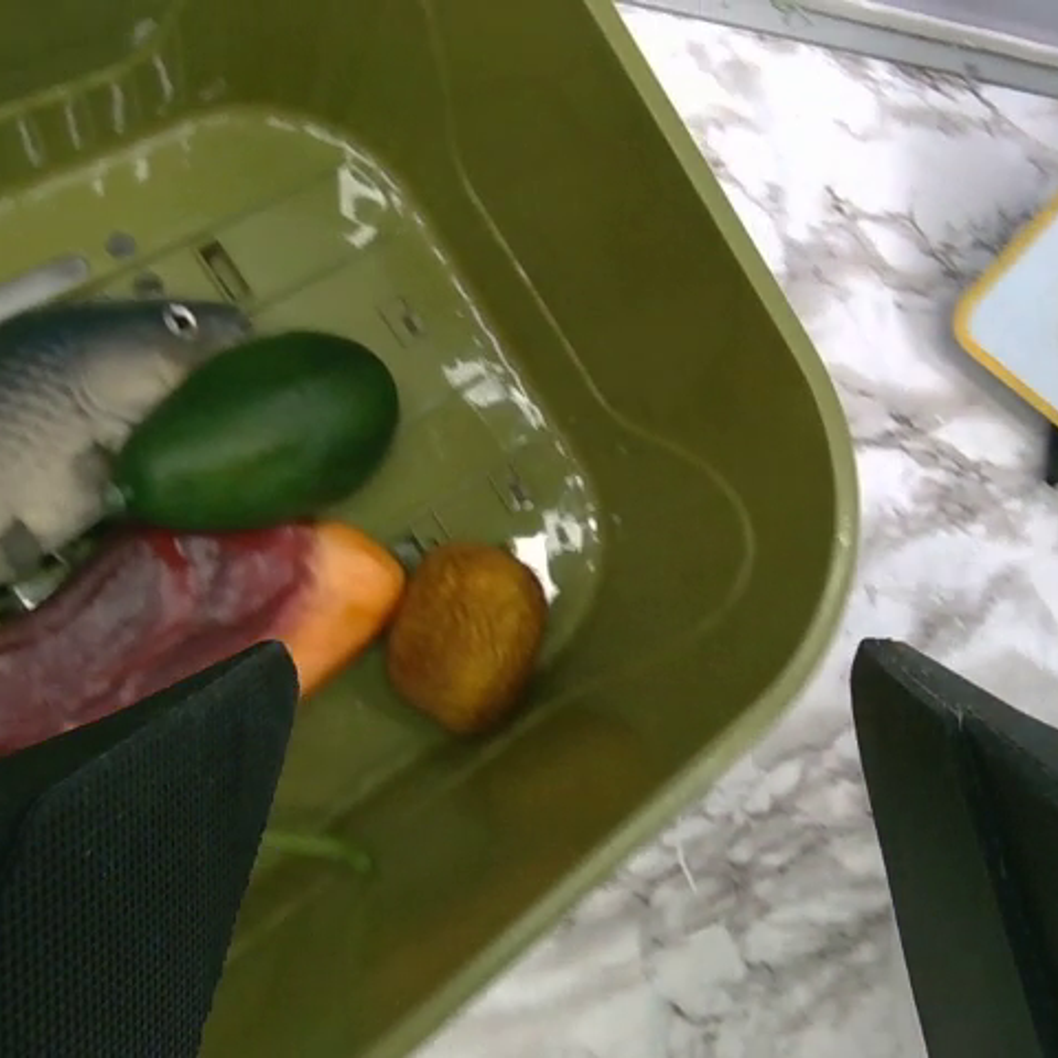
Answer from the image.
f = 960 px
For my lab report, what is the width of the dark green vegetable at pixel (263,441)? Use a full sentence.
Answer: The estimated width of the dark green vegetable at pixel (263,441) is 0.055 m.
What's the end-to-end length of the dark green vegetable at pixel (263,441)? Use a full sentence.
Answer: The true length of the dark green vegetable at pixel (263,441), not its pixel size, is 0.089 m.
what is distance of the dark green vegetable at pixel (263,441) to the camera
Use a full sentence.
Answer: Seen from the camera, the dark green vegetable at pixel (263,441) lies at a depth of 0.287 m.
